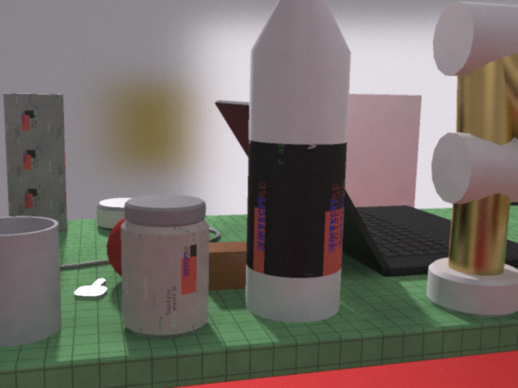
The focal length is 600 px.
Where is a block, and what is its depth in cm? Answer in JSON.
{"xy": [227, 265], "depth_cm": 60.1}
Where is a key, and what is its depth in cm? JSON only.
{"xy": [91, 291], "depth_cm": 57.9}
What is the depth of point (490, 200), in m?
0.541
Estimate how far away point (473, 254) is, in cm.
55.2
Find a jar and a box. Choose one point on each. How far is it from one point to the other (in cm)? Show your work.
Jar: at (165, 266), depth ≈ 46.4 cm
Box: at (36, 156), depth ≈ 81.0 cm
Gap across the image ≈ 25.3 cm
Depth gap = 81.0 − 46.4 = 34.6 cm
Total distance = √(gap across the image² + depth gap²) = √(25.3² + 34.6²) = 42.9 cm
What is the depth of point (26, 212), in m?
0.817
